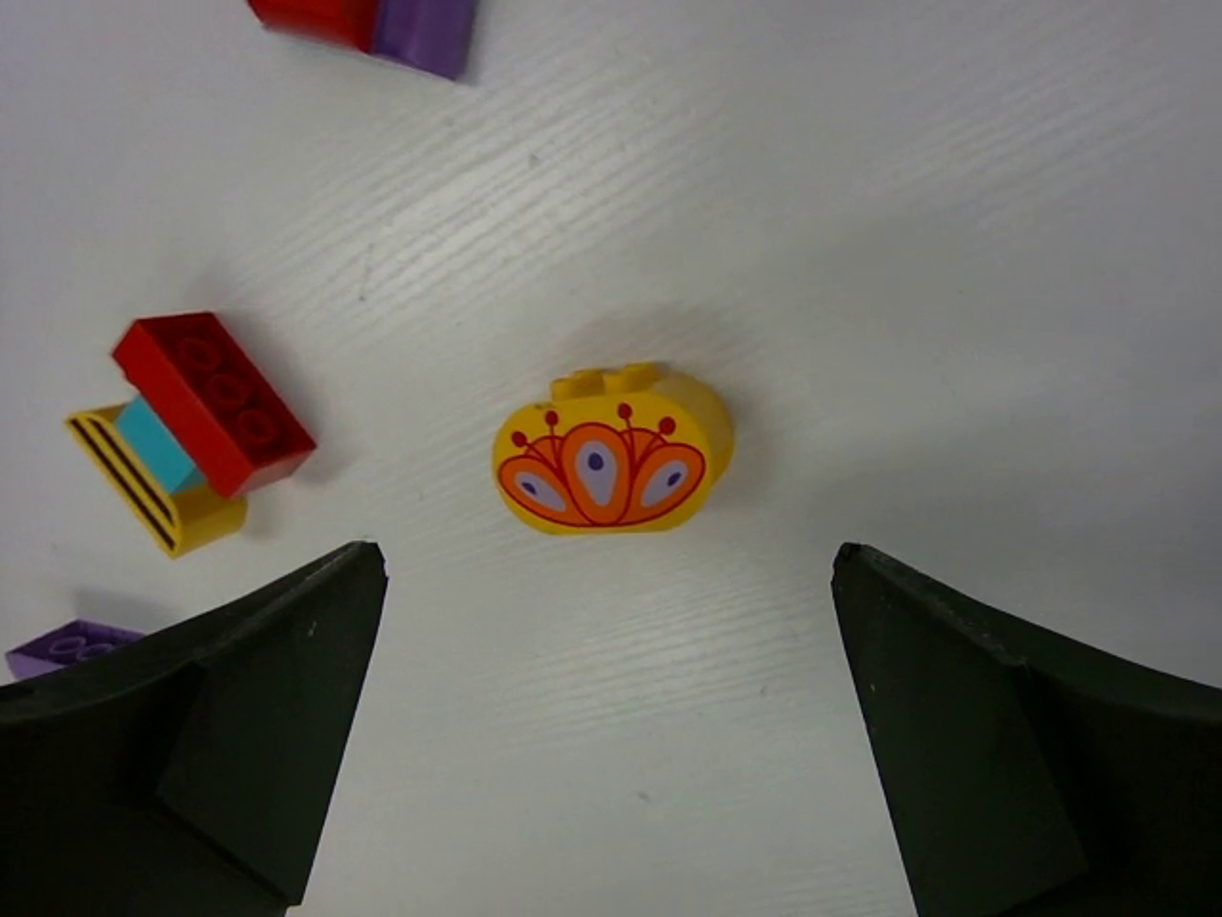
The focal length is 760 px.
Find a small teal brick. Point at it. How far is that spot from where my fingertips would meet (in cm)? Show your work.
Where the fingertips would meet: pixel (604, 561), depth ≈ 14.9 cm
Small teal brick: pixel (138, 425), depth ≈ 25.1 cm
Ahead = object depth - fingertip depth = 25.1 - 14.9 = 10.2 cm
Right of the fingertips ≈ -15.7 cm
Down from the fingertips ≈ -3.1 cm
Straight-line distance = √(ahead² + right² + down²) = √(10.2² + (-15.7)² + (-3.1)²) = 19.0 cm
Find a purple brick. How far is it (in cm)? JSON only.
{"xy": [422, 33], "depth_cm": 20.0}
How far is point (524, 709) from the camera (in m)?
0.268
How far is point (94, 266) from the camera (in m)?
0.281
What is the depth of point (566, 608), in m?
0.251
